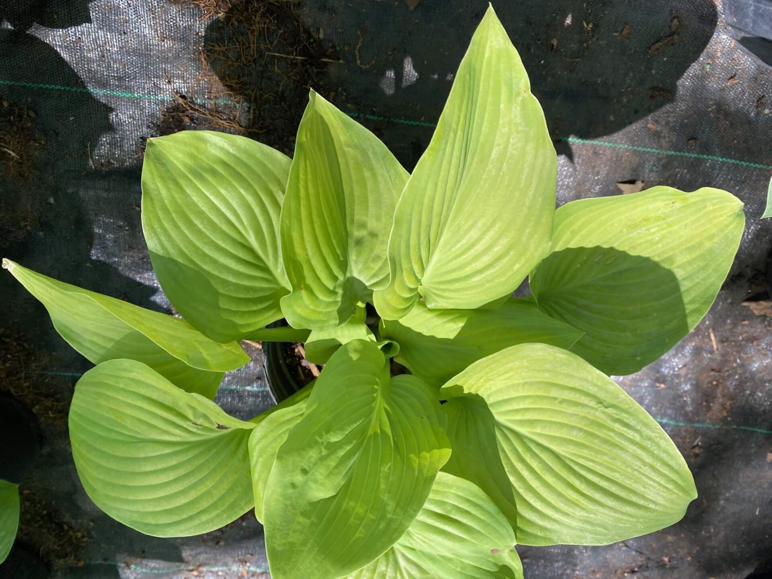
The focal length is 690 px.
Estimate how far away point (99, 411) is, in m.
0.537
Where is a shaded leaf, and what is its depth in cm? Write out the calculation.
Location: (475, 188)
Opposite edges: (441, 306), (503, 29)
Span in pixels = √((503 − 441)² + (306 − 29)²) = 284 px
Actual span ≈ 20.3 cm
Depth = focal length × actual span ÷ span in pixels = 690 × 20.3 ÷ 284 = 49.3 cm
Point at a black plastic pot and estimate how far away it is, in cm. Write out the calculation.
Location: (279, 369)
Opposite edges: (270, 323), (284, 399)
Span in pixels = √((284 − 270)² + (399 − 323)²) = 77 px
Actual span ≈ 7.6 cm
Depth = focal length × actual span ÷ span in pixels = 690 × 7.6 ÷ 77 = 68.1 cm
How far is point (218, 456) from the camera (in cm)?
55.0
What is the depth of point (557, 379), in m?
0.502
